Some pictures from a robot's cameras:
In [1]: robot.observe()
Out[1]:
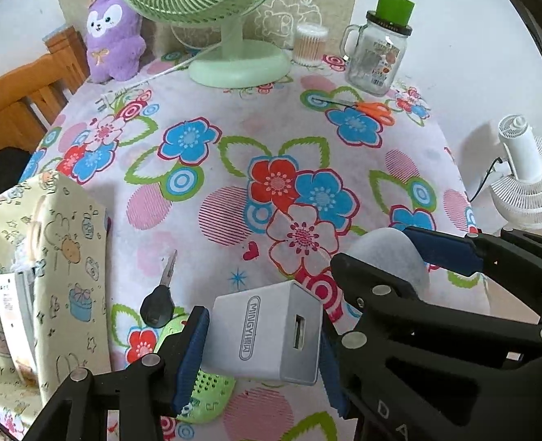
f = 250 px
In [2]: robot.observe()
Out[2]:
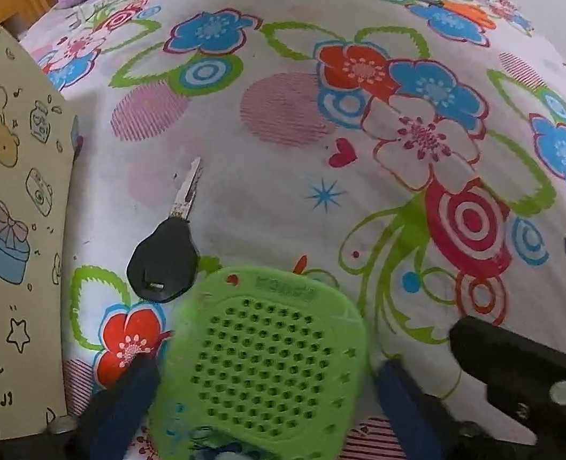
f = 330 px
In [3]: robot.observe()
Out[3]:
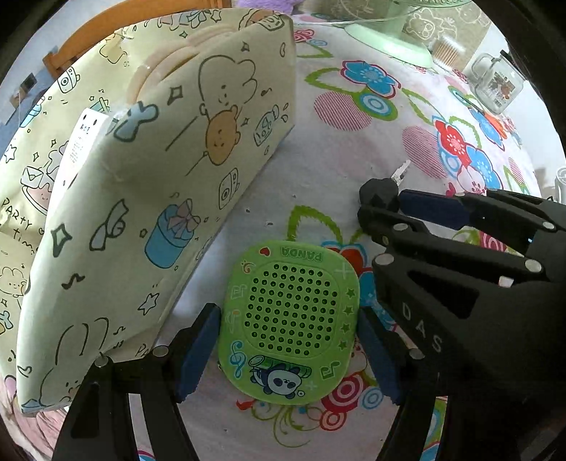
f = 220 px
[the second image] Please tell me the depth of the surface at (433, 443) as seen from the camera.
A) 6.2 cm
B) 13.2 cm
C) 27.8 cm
A) 6.2 cm

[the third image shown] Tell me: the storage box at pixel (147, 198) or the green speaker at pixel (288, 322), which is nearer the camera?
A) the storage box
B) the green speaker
A) the storage box

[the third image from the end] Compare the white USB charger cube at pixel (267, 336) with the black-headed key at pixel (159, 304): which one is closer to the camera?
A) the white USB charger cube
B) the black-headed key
A) the white USB charger cube

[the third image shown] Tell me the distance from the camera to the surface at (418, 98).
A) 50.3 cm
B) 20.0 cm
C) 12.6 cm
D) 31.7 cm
B) 20.0 cm

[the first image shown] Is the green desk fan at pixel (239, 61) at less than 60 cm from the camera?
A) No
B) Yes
B) Yes

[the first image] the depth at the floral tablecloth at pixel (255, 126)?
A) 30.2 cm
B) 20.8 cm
A) 30.2 cm

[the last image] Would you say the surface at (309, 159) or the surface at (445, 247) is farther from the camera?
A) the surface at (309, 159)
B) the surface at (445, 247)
A) the surface at (309, 159)

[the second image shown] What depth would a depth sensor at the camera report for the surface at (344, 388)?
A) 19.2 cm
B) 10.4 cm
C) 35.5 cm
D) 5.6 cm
B) 10.4 cm

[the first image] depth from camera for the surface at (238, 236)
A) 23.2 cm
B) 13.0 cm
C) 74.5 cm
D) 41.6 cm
A) 23.2 cm

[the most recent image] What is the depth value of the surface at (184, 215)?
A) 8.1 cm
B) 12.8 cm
A) 8.1 cm

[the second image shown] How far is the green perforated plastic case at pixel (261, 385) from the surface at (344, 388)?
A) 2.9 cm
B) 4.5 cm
A) 2.9 cm

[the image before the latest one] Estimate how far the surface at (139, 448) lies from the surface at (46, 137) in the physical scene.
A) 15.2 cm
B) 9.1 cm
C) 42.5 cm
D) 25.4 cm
A) 15.2 cm

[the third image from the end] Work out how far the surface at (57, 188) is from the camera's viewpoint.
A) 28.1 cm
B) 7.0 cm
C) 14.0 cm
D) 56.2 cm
C) 14.0 cm

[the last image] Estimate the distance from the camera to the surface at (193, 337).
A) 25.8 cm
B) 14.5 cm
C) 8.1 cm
C) 8.1 cm

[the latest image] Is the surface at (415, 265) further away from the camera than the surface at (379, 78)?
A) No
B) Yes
A) No

